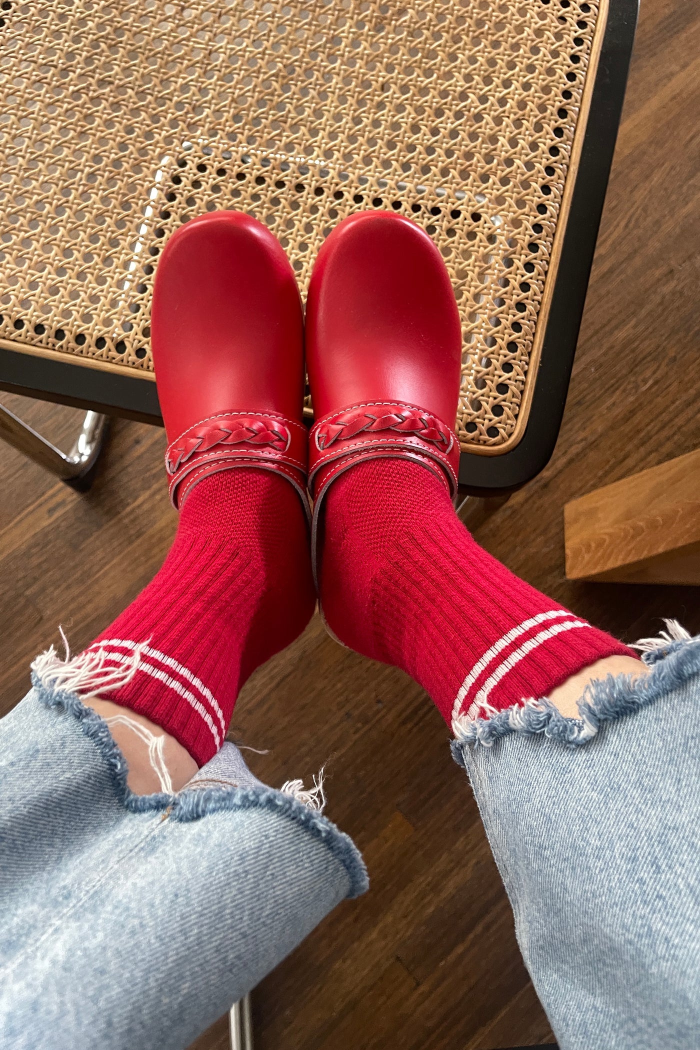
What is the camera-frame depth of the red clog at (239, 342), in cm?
62.1
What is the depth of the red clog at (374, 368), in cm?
61.5
